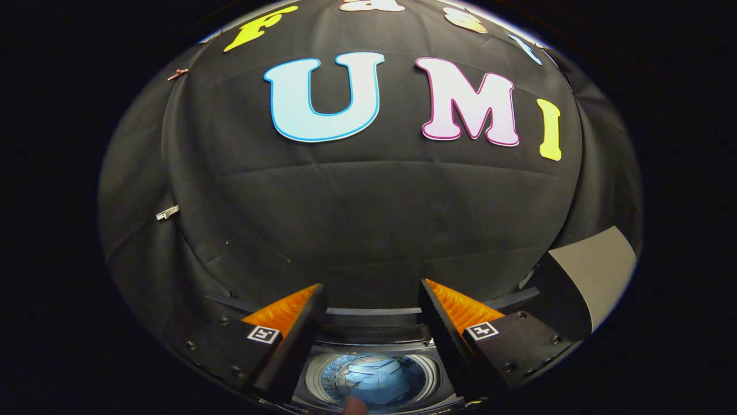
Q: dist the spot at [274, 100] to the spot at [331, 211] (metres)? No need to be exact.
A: 0.40 metres
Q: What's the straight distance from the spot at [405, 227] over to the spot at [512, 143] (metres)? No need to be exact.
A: 0.50 metres
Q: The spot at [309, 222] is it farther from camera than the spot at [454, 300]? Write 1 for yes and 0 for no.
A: 1
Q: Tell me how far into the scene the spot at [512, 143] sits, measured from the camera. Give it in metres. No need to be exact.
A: 0.45 metres
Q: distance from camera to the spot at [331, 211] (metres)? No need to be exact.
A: 0.53 metres
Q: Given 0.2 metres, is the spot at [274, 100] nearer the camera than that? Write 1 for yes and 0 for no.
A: 0
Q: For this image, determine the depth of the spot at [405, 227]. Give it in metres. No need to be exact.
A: 0.57 metres
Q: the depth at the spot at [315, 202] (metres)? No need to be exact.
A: 0.51 metres
